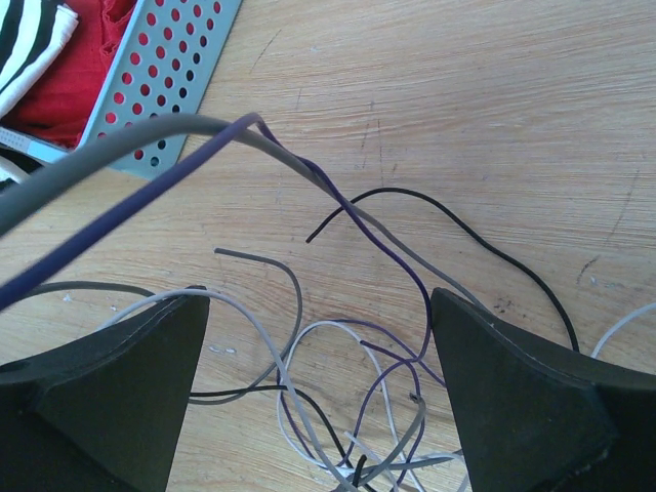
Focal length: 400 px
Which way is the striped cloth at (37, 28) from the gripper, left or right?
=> Left.
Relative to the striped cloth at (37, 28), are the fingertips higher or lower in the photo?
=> Lower.
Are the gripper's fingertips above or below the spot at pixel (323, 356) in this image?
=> Above.
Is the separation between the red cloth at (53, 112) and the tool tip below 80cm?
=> Yep.
